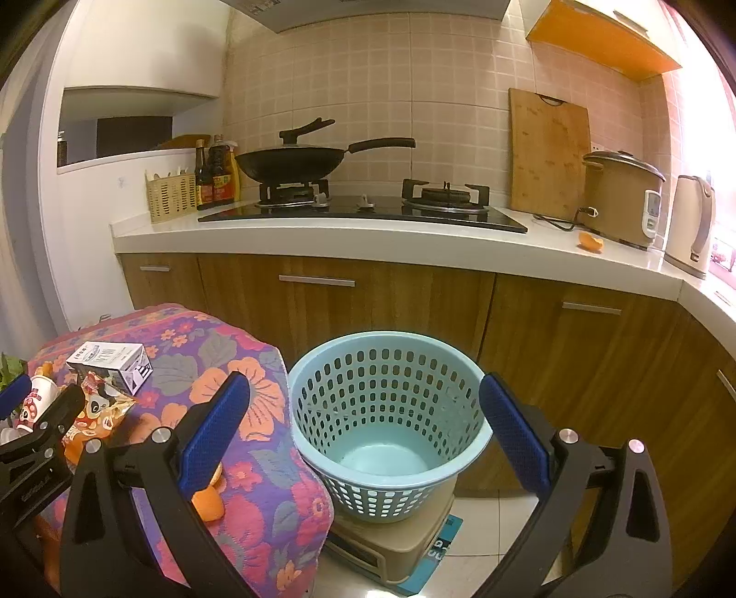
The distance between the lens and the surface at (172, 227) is 581mm.
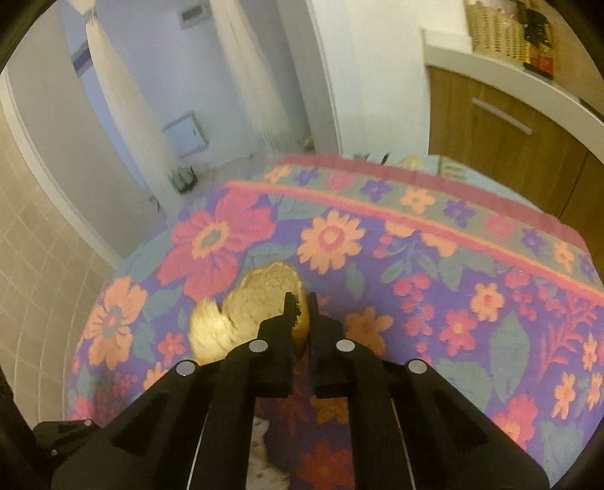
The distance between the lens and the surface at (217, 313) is 124mm.
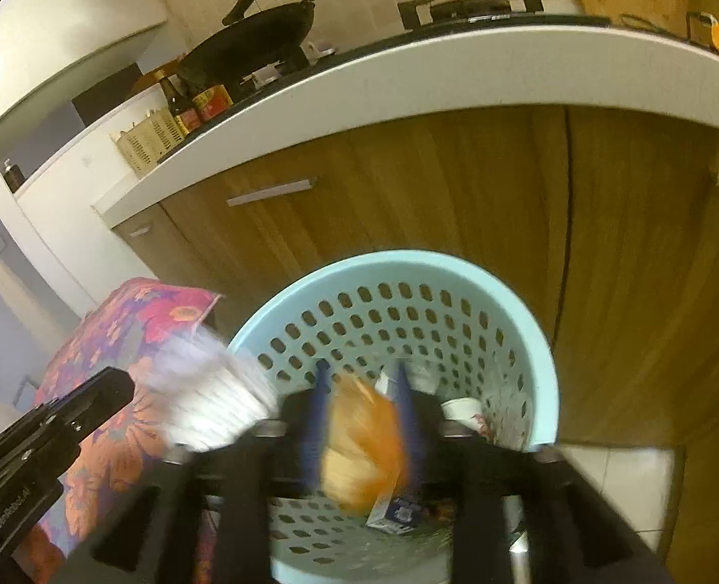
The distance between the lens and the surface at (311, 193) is 313mm.
